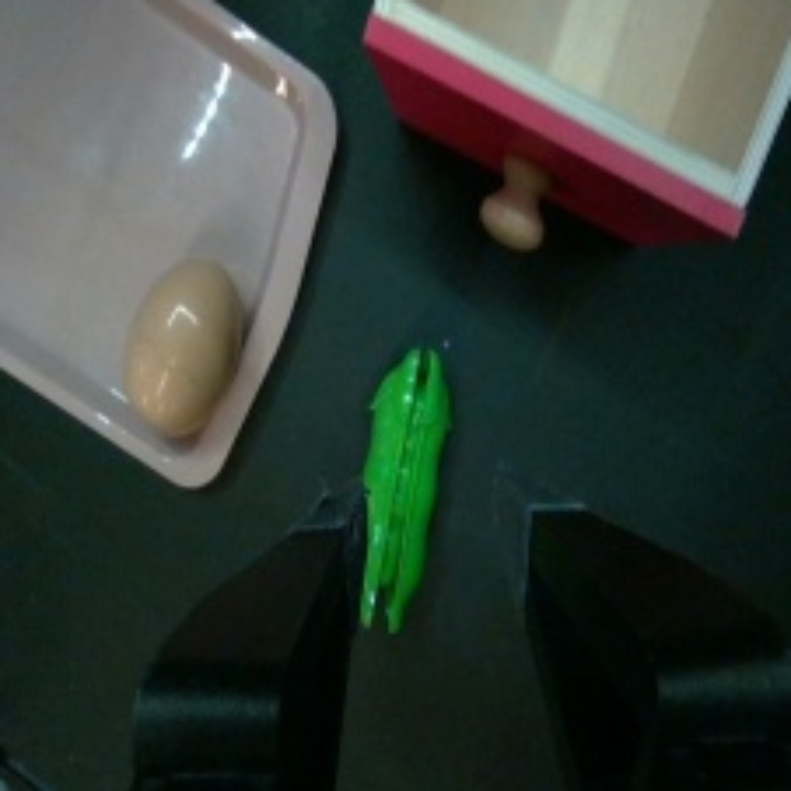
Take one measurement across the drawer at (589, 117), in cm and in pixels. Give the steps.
True span ≈ 13.4 cm
Opposite edges: (400, 117), (778, 117)
Span in pixels = 778 - 400 = 378 px
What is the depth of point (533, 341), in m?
0.246
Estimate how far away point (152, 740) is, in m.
0.070
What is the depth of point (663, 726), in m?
0.070
